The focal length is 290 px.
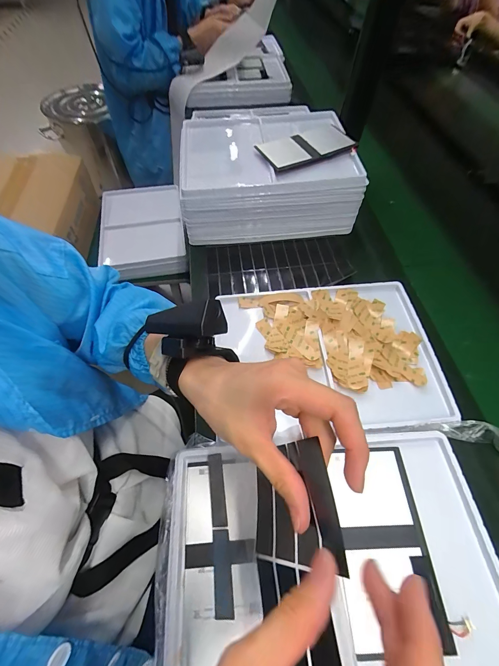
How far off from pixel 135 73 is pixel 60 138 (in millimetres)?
921

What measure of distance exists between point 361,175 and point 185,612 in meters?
0.619

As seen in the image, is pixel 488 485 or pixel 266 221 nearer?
pixel 488 485

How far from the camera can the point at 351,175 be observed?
496 mm

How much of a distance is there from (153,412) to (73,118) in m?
1.808

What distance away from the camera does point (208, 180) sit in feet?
1.978

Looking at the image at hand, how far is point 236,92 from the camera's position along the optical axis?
0.981m

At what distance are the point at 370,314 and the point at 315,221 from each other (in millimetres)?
212

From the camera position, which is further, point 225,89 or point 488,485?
point 225,89

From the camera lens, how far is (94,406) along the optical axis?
0.356 meters

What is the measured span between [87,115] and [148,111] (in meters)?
0.779

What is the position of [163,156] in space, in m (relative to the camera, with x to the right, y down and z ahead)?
(-0.335, -0.687, 1.146)

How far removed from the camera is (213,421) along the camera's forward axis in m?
0.214

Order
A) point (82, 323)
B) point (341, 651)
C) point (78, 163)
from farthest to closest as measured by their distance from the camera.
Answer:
point (78, 163), point (82, 323), point (341, 651)

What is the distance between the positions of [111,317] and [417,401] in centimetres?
40.4

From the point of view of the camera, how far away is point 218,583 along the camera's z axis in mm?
287

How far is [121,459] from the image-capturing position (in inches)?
16.30

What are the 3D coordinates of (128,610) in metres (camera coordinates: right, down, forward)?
(-0.156, 0.356, 0.377)

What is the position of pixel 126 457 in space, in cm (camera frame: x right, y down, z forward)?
(-17.6, 17.8, 42.0)

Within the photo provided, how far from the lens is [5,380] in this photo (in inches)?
8.09

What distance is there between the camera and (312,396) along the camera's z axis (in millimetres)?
177

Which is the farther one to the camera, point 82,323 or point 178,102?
point 178,102

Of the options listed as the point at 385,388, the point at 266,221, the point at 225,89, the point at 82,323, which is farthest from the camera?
the point at 225,89
